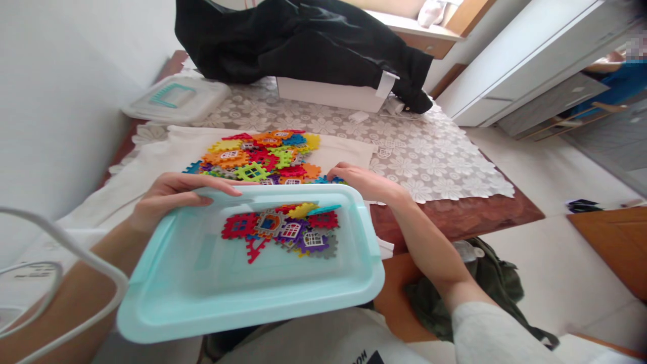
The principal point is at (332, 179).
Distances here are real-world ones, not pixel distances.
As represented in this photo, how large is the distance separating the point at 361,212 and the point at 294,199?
0.114 metres

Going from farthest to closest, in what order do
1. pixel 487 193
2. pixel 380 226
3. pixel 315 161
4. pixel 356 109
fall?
pixel 356 109
pixel 487 193
pixel 315 161
pixel 380 226

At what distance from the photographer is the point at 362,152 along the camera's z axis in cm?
44.2

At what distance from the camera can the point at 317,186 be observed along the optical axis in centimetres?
25.3

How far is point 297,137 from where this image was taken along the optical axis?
399mm

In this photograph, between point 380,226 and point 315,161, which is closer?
point 380,226

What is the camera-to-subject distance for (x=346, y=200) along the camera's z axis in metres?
0.261

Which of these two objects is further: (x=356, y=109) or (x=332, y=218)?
(x=356, y=109)

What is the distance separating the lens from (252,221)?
11.13 inches

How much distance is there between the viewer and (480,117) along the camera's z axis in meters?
2.025

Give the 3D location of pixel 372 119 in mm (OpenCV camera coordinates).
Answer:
(137, -270, 544)

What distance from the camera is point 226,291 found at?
197 millimetres

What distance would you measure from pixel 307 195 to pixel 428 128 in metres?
0.577

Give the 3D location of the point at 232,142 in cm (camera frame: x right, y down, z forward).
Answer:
(-21.9, -10.6, 35.4)

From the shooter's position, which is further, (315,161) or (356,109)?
(356,109)

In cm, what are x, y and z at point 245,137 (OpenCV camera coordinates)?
(-19.5, -12.5, 36.0)

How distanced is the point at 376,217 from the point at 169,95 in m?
0.672

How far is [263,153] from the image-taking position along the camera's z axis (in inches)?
13.61

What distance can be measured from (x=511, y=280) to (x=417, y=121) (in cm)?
81.4

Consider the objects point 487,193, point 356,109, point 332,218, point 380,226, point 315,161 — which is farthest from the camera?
point 356,109

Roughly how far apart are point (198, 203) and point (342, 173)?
0.222 metres

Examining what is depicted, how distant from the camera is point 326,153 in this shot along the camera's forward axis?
0.423 metres

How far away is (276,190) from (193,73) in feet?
2.105
